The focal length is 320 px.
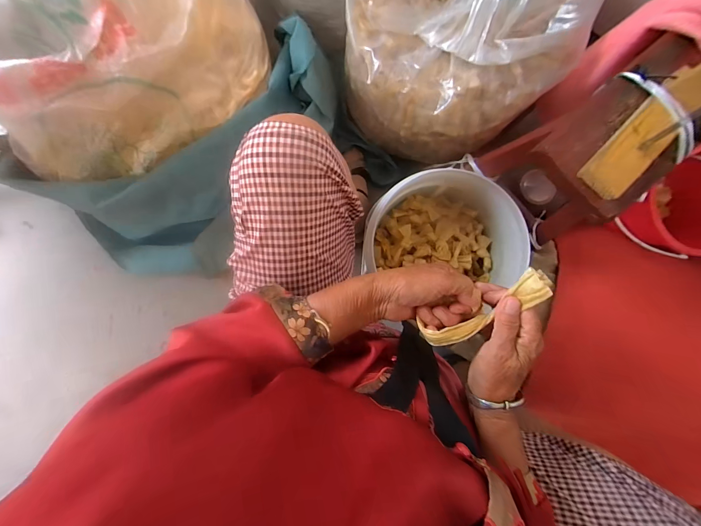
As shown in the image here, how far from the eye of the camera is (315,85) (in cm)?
59.6

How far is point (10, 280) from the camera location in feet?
2.58

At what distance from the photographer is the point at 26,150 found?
1.613 feet

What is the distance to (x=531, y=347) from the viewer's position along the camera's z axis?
0.31 m

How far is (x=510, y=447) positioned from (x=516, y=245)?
0.33 m

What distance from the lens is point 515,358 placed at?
310 mm

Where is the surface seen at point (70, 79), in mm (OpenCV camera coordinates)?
(-394, -258, 450)

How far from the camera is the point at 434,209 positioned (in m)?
0.64

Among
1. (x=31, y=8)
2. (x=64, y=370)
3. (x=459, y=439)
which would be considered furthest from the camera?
(x=64, y=370)

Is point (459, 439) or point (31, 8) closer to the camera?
point (459, 439)

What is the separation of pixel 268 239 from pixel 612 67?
0.50 meters

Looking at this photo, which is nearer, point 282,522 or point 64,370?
point 282,522

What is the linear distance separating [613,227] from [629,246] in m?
0.05

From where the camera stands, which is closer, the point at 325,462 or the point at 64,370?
the point at 325,462

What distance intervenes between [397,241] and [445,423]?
1.264 feet

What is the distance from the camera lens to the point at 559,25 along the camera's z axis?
1.486ft

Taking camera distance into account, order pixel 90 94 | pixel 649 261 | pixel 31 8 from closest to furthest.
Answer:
pixel 31 8 < pixel 90 94 < pixel 649 261

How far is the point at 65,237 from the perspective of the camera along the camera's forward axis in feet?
2.55

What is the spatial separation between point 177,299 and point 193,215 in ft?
0.81

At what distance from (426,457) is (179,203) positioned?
1.961 feet

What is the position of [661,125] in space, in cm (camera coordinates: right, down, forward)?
(32.1, -14.2, 32.9)

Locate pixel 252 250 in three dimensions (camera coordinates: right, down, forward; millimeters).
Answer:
(-108, -13, 351)

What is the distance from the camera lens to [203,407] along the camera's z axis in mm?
217
